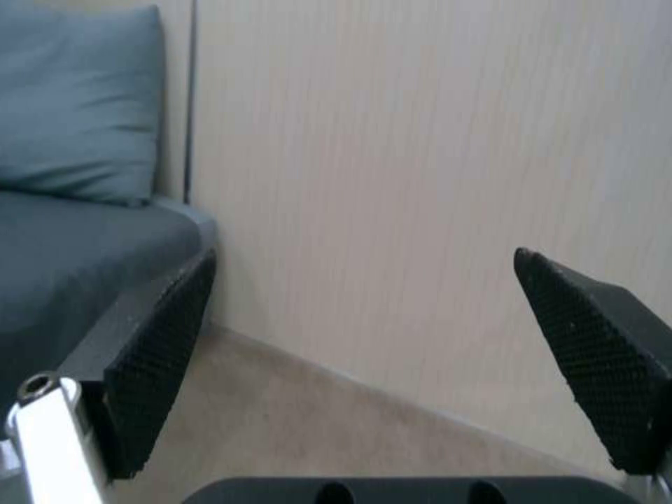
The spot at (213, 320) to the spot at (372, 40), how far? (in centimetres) 81.2
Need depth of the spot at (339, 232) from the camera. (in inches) 37.3
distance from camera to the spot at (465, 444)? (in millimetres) 899
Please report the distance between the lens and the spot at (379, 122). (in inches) 33.7
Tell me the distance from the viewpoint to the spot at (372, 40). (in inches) 32.3
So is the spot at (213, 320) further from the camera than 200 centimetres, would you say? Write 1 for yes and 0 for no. 0
